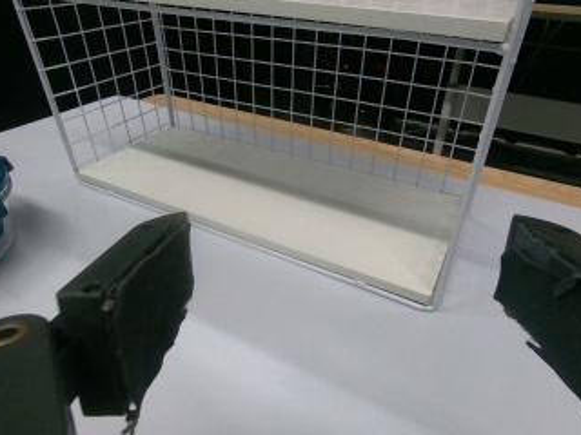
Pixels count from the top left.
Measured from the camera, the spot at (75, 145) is 525 mm away.
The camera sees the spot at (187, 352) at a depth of 265 mm.
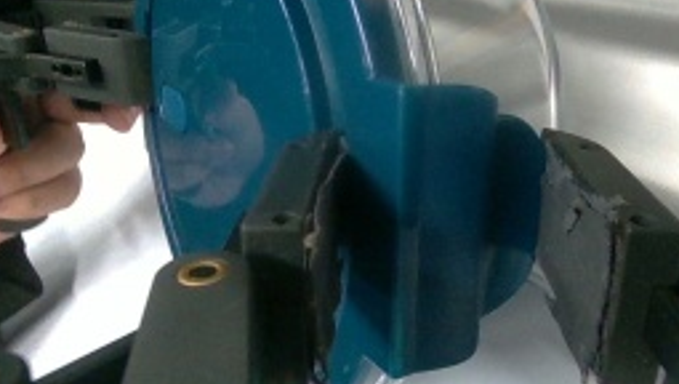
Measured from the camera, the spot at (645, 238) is 68 mm away.
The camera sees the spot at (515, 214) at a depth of 100 mm.
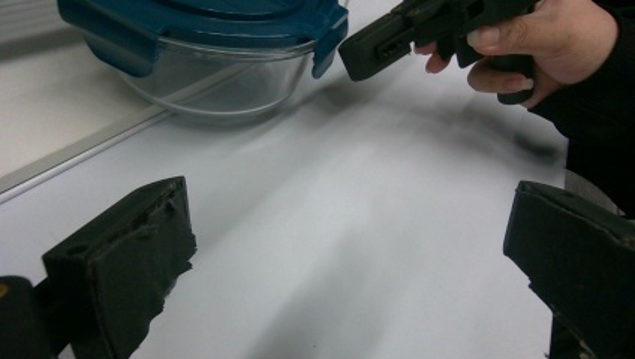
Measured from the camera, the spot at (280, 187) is 203 mm away.
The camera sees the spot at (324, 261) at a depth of 180 mm.
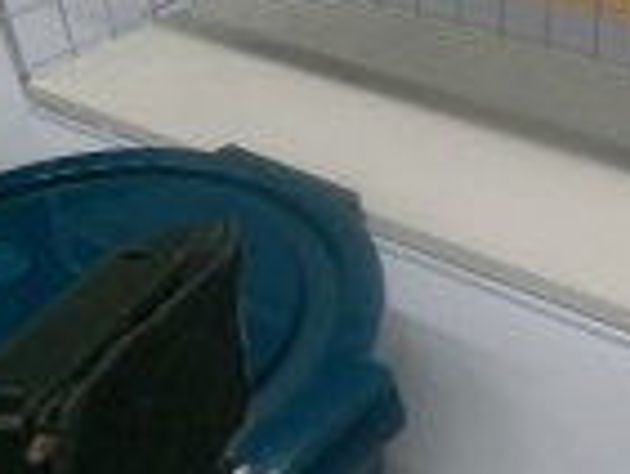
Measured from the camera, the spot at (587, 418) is 285 mm away.
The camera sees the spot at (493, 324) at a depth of 324 mm.
